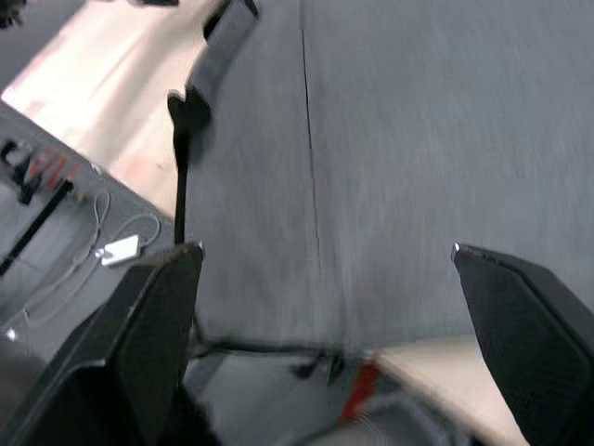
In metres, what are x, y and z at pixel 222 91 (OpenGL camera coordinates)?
(-0.062, 0.106, -0.299)

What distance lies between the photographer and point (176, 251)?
9.1cm

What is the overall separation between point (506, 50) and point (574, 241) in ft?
0.39

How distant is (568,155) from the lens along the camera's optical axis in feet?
0.58

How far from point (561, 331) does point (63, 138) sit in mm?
523

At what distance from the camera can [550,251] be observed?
165 millimetres

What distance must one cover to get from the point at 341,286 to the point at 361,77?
0.14 m

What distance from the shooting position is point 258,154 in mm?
261

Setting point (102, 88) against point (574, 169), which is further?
point (102, 88)

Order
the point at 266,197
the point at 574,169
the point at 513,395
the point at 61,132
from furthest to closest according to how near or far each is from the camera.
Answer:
the point at 61,132 > the point at 266,197 > the point at 574,169 > the point at 513,395

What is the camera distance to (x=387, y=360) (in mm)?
174

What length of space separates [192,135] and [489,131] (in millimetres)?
214

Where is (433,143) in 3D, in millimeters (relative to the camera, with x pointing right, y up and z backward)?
(79, 44, -210)

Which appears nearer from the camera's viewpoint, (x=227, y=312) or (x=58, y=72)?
(x=227, y=312)

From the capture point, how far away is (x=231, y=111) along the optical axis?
286mm

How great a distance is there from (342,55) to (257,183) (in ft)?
0.36

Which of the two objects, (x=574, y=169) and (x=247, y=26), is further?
(x=247, y=26)

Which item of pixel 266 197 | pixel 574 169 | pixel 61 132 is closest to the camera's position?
pixel 574 169

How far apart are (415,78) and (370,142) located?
0.167 feet

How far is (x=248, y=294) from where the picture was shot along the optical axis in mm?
222

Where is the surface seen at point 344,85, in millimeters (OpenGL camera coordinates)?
(33, 93, -249)

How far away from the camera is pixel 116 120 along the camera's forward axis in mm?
414

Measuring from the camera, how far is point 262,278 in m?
0.22
